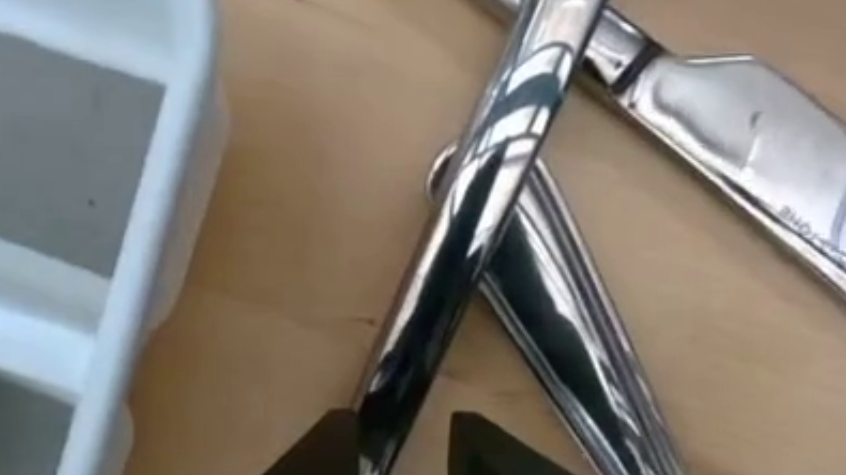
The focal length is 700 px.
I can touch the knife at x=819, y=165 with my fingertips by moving 6.6 centimetres right, 4.1 centimetres up and 1.8 centimetres forward.
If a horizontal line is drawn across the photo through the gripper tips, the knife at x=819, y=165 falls above it.
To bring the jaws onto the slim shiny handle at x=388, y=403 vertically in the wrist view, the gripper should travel 0.2 centimetres up.
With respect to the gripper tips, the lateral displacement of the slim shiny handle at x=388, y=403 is 0.3 centimetres left.
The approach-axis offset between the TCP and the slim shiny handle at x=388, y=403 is 0.9 centimetres.
